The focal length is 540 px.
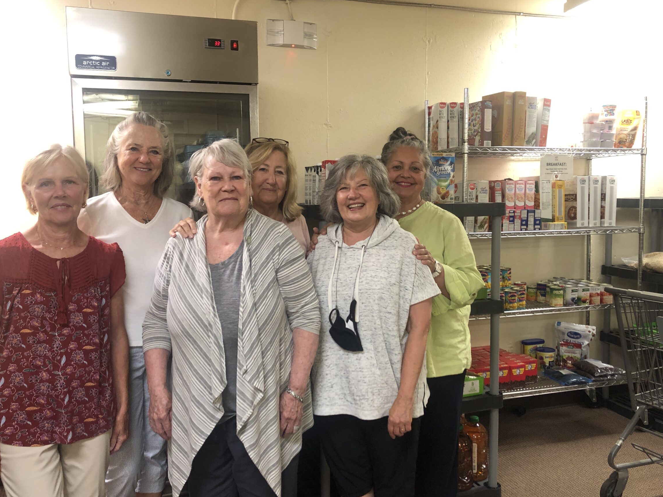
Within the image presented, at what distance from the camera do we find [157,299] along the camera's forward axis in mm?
1680

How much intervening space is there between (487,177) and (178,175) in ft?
6.58

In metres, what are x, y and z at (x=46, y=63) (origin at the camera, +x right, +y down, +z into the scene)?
(-1.46, -0.95, 2.76)

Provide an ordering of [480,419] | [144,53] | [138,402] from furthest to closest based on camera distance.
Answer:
[480,419]
[144,53]
[138,402]

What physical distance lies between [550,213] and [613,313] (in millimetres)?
1174

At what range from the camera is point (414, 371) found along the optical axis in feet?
5.76

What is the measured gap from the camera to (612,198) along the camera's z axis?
11.3ft

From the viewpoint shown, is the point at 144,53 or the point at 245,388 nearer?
the point at 245,388

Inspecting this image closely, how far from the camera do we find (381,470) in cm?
181

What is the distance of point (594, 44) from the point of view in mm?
3702

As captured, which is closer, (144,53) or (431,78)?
(144,53)

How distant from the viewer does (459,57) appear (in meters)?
3.48

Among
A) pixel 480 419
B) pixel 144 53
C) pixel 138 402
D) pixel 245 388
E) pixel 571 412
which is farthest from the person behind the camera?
pixel 571 412

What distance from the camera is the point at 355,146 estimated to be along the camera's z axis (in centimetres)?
335

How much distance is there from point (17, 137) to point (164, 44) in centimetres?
97

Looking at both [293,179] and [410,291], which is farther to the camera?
[293,179]

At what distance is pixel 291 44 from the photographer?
308cm

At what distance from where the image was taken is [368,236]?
1808mm

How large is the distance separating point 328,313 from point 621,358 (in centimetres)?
312

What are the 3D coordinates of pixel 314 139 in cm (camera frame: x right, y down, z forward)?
(-10, -66, 324)

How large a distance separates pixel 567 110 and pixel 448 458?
8.55ft

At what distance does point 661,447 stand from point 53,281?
337 centimetres

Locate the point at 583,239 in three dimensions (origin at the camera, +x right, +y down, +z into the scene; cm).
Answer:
(178, -6, 380)
